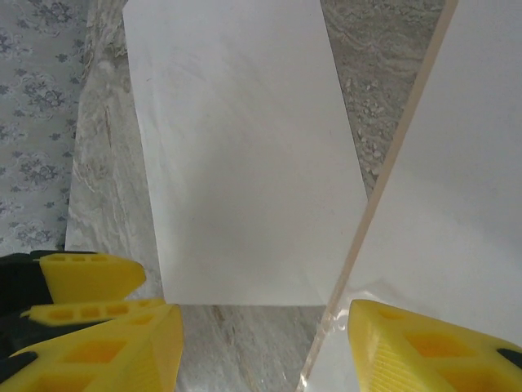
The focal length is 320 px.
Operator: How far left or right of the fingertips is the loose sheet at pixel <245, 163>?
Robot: Left: 1.1 centimeters.
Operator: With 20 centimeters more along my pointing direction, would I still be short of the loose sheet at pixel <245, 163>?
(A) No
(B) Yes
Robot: A
